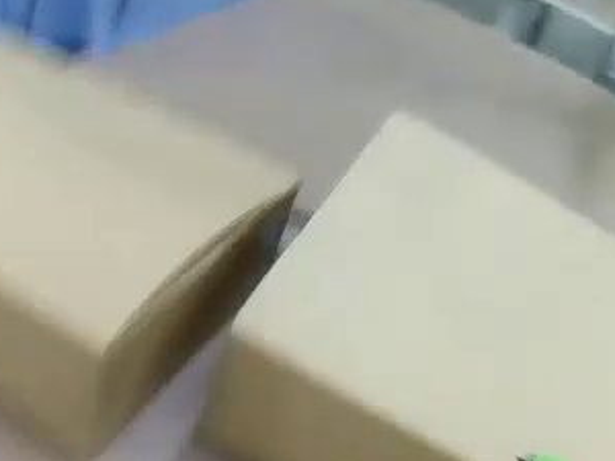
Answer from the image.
Query: Depth estimate for pixel <556, 5>, please. (in cm)
Result: 180.7cm
Query: Depth estimate for pixel <74, 146>, please. (in cm)
Result: 37.3cm
Query: Depth estimate for pixel <361, 318>, please. (in cm)
Result: 33.9cm
Query: Depth estimate for pixel <39, 296>, please. (in cm)
Result: 28.6cm
Query: Depth estimate for pixel <105, 308>, please. (in cm)
Result: 29.1cm
